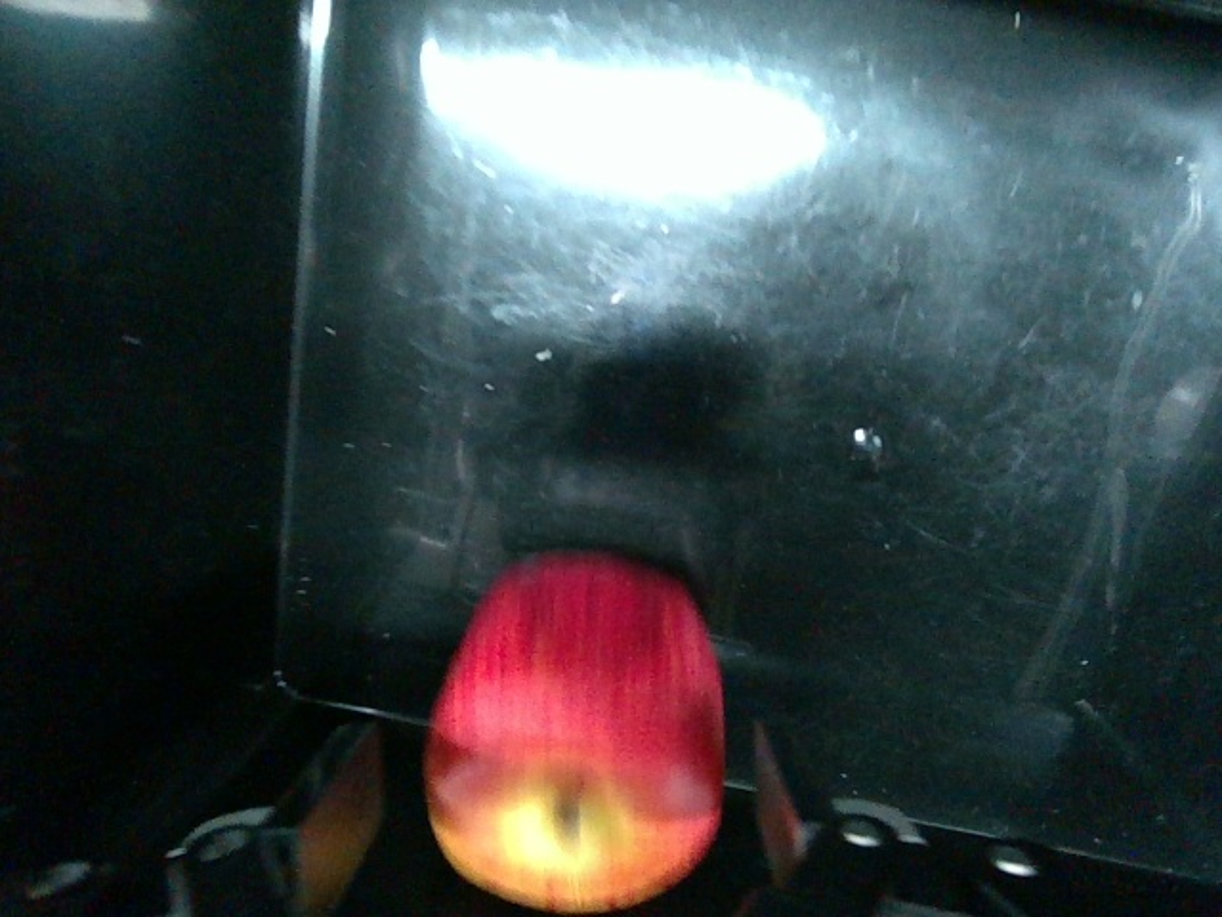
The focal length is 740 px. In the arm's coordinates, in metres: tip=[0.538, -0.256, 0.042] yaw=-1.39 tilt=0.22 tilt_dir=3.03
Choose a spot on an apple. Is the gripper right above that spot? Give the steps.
Apple: at (571, 734)
Spot straight below the gripper: (570, 746)
Error right in the picture ≈ 0.003 m
Error up in the picture ≈ 0.019 m
Picture right, in the arm's axes = (cos(yaw), sin(yaw)) = (cos(-1.39), sin(-1.39)) = (0.180, -0.984)
Picture up, in the arm's axes = (-sin(yaw), cos(yaw)) = (0.984, 0.180)
Move = error right * picture right + error up * picture up = 0.003 * (0.180, -0.984) + 0.019 * (0.984, 0.180) = (0.019, 0.000) m
New position = tip + move = (0.538, -0.256) + (0.019, 0.000) = (0.557, -0.256) m
Length of the move = sqrt(0.019^2 + 0.000^2) = 0.019 m
Lined up (within 0.02 m)? 0.019 < 0.02, so yes
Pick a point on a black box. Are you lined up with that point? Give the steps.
Black box: at (860, 381)
Spot straight below the gripper: (570, 746)
Error right in the picture ≈ 0.070 m
Error up in the picture ≈ 0.073 m
Picture right, in the arm's axes = (cos(yaw), sin(yaw)) = (cos(-1.39), sin(-1.39)) = (0.180, -0.984)
Picture up, in the arm's axes = (-sin(yaw), cos(yaw)) = (0.984, 0.180)
Move = error right * picture right + error up * picture up = 0.070 * (0.180, -0.984) + 0.073 * (0.984, 0.180) = (0.084, -0.056) m
New position = tip + move = (0.538, -0.256) + (0.084, -0.056) = (0.622, -0.312) m
Length of the move = sqrt(0.084^2 + (-0.056)^2) = 0.101 m
Lined up (within 0.02 m)? 0.101 >= 0.02, so no
